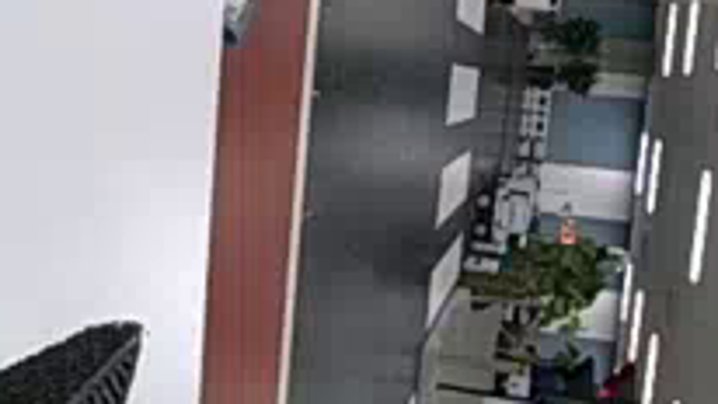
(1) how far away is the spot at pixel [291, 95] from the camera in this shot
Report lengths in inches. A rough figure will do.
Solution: Maybe 115 in.
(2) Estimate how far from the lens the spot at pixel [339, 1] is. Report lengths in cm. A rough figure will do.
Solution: Depth: 335 cm.
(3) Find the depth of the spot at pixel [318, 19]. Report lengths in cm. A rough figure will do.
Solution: Depth: 312 cm.
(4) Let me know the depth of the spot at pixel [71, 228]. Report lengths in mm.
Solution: It's about 376 mm away.
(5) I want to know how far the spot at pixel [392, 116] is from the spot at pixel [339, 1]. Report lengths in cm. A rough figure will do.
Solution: My estimate is 125 cm.
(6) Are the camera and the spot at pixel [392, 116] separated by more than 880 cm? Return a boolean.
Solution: False
